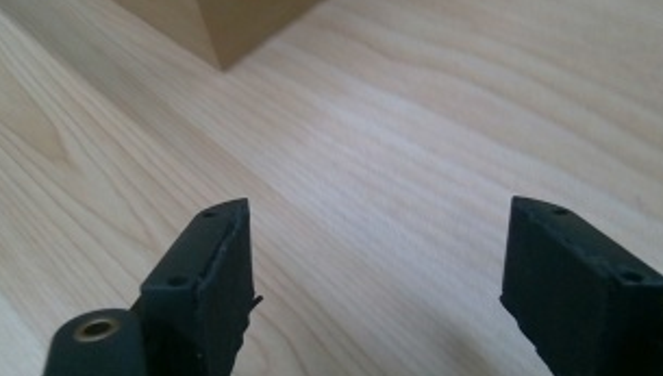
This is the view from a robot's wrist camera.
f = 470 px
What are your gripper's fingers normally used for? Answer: They are used for grasping and holding objects.
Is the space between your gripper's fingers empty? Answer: Yes, it's empty.
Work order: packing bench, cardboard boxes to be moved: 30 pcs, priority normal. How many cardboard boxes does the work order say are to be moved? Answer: The work order says 30 pcs are to be moved.
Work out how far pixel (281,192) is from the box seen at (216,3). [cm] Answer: 7.0 centimeters
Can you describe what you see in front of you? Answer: I see a light surface with a wood-grain pattern. Part of a plain tan box-like object shows at the top edge, and my two dark gripper fingers reach in from the bottom left and bottom right.
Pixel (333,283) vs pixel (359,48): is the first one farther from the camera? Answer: no
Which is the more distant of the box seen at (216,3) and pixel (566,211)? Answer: the box seen at (216,3)
